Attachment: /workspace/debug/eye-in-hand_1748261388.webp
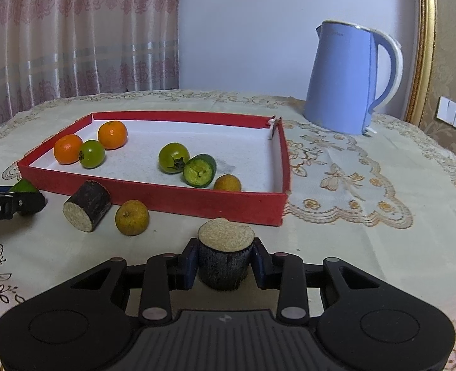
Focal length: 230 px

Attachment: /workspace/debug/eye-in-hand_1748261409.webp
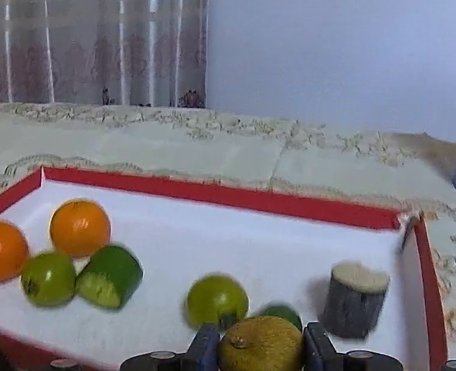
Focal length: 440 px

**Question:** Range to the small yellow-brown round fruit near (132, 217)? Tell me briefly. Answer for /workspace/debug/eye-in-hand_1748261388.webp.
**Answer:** About 17.2 cm from the camera.

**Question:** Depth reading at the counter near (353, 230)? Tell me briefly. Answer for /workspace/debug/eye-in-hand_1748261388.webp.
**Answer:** Around 19.9 cm.

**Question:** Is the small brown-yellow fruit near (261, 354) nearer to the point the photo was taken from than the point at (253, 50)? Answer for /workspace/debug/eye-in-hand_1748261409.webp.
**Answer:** yes

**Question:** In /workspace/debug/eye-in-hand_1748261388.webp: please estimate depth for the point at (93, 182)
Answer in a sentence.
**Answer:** That's 19.0 cm.

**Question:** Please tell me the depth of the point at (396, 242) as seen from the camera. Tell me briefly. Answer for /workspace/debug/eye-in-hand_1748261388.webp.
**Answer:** 18.4 cm or so.

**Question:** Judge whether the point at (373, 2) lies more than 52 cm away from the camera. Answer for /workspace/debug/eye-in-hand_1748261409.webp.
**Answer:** yes

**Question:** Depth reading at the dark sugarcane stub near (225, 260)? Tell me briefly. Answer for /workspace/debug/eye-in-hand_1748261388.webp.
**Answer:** Roughly 11.8 cm from the viewpoint.

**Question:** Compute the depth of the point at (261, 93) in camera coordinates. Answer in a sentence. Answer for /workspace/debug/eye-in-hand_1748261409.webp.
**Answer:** Its depth is about 130.2 cm.

